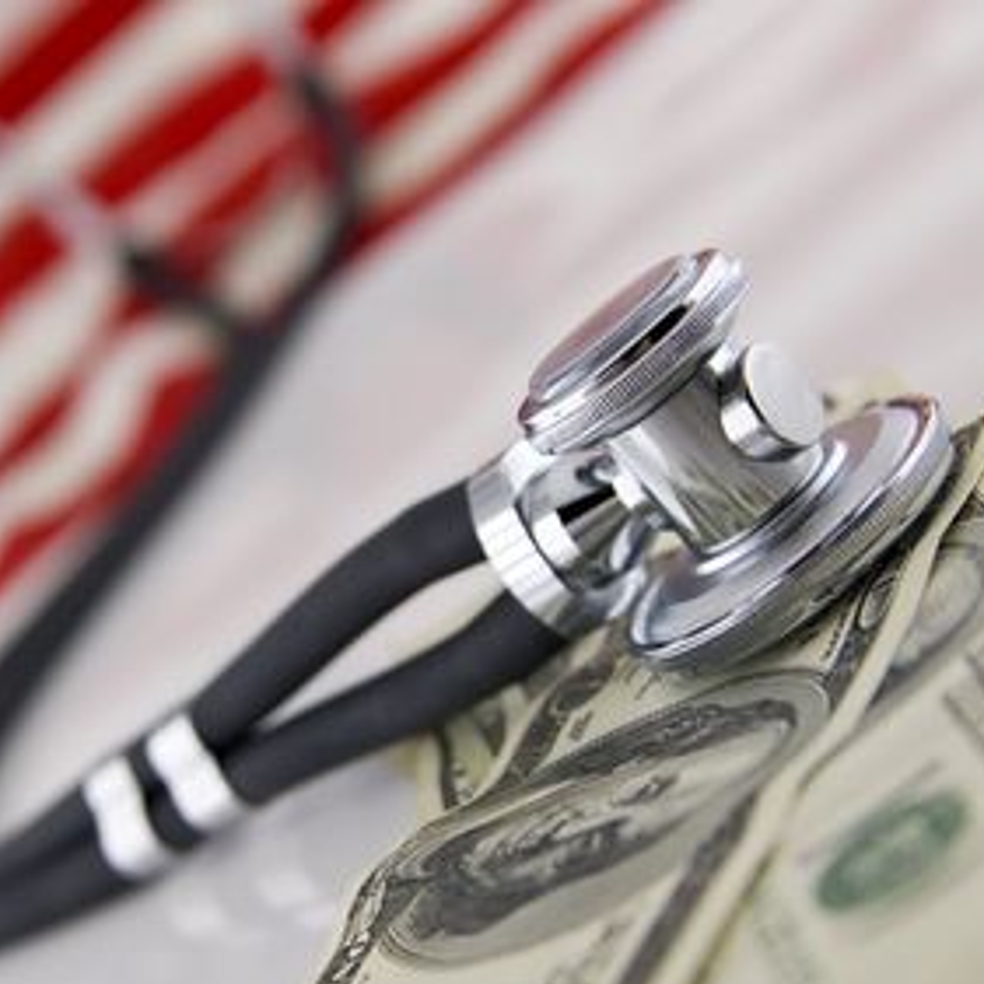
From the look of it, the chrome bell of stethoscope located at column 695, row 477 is 389 mm from the camera.
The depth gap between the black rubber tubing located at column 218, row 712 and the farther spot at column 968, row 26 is 101 mm.
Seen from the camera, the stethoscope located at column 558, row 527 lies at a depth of 405 mm.
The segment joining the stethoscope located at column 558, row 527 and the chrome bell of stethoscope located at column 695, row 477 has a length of 23 mm.
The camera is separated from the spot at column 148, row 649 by 565 mm.
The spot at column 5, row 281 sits 655 mm from the camera.
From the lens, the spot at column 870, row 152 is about 550 mm away.
